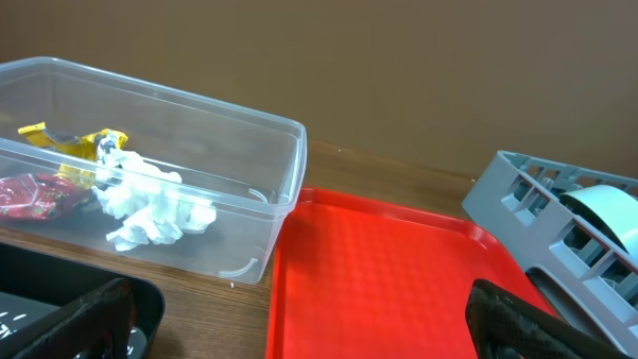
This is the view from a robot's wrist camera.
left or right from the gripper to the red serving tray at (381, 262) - right
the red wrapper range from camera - 26.9 centimetres
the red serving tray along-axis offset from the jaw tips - 23.1 centimetres
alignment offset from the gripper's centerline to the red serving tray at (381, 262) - 8.7 centimetres right, 18.4 centimetres down
